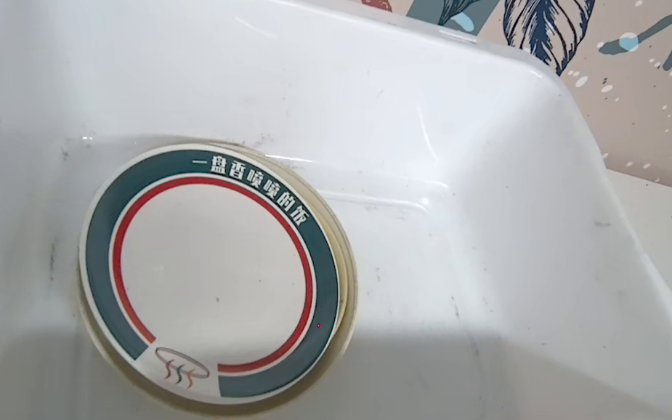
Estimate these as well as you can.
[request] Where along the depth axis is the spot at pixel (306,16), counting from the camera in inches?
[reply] Approximately 13.5 inches.
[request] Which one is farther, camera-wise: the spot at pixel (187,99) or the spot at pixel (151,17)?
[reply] The spot at pixel (187,99) is further.
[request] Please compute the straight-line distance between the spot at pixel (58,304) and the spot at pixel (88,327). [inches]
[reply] The distance is about 1.7 inches.
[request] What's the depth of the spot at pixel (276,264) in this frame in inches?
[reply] Somewhere near 14.8 inches.
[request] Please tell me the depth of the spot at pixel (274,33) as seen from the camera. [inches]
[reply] 13.7 inches or so.
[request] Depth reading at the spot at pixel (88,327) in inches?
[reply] It's 11.3 inches away.
